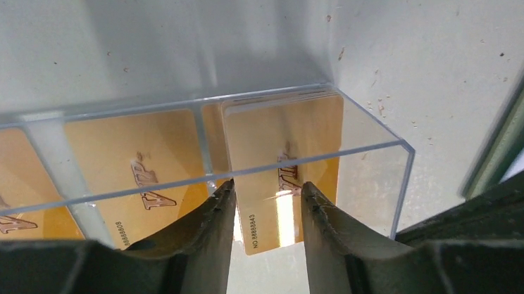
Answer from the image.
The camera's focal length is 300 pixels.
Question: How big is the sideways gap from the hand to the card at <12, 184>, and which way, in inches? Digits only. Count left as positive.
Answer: 4.4

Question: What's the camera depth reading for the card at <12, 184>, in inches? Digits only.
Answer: 5.2

